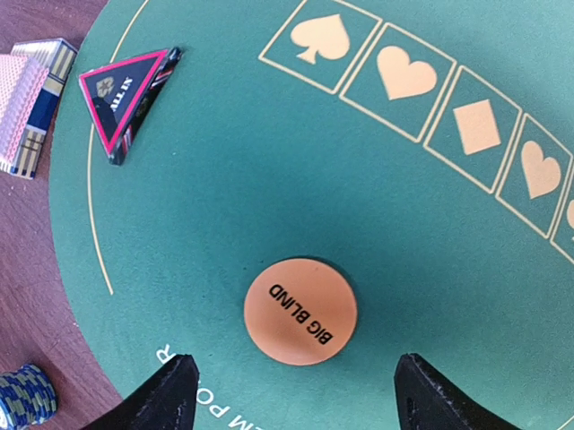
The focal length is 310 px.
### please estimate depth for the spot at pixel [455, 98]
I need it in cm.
13.0 cm

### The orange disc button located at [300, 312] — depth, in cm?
12.9 cm

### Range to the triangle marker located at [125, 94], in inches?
5.2 in

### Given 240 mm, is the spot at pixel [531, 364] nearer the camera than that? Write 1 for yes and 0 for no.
1

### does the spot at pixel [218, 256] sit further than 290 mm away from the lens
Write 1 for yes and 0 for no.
0

